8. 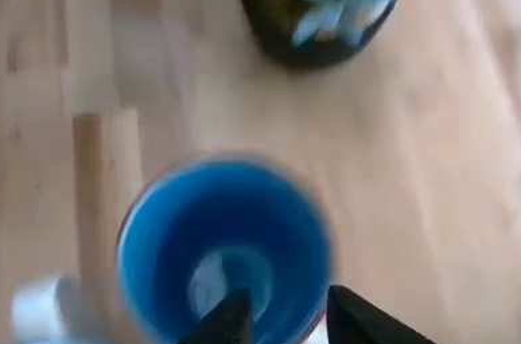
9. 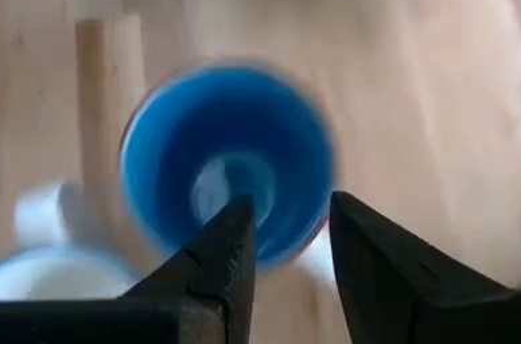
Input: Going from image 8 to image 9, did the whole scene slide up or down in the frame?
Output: Up.
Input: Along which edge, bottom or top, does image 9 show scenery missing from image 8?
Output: Bottom.
